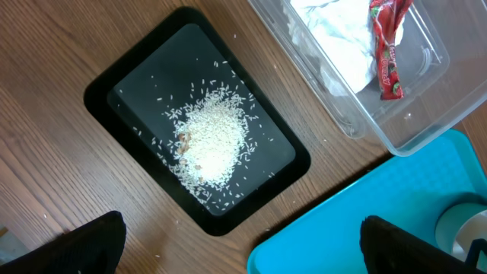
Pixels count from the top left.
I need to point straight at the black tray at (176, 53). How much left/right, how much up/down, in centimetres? 9.4 cm left, 2.7 cm up
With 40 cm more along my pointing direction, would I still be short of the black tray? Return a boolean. false
